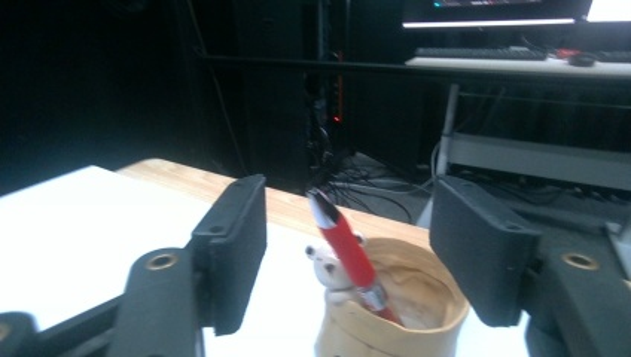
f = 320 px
nearer item, the little pot at <390, 308> vs the surface at <174, 237>: little pot at <390, 308>
the surface at <549, 121> z-depth (mm): 1569
the red pen at <346, 253> z-depth (mm): 155
distance from the surface at <174, 237> to the little pot at <390, 308> (mm): 258
